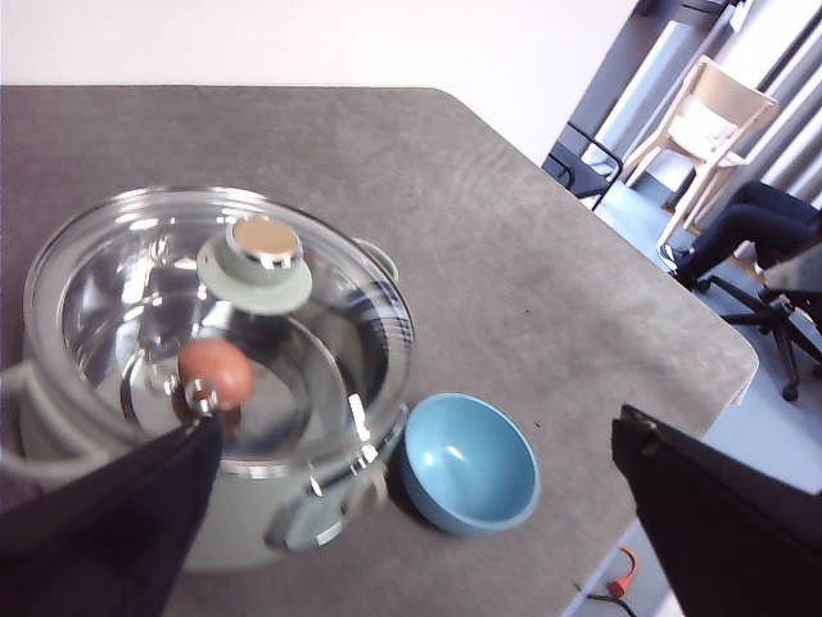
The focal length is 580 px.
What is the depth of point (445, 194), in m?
0.874
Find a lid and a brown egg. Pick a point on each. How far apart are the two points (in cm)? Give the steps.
Lid: pixel (158, 269), depth ≈ 42.1 cm
Brown egg: pixel (215, 360), depth ≈ 39.7 cm
Offset in the image plane ≈ 8.0 cm
Depth offset = 42.1 - 39.7 = 2.4 cm
Distance = √(offset in the image plane² + depth offset²) = √(8.0² + 2.4²) = 8.4 cm
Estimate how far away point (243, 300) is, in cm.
34.2
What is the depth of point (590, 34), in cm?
142.2
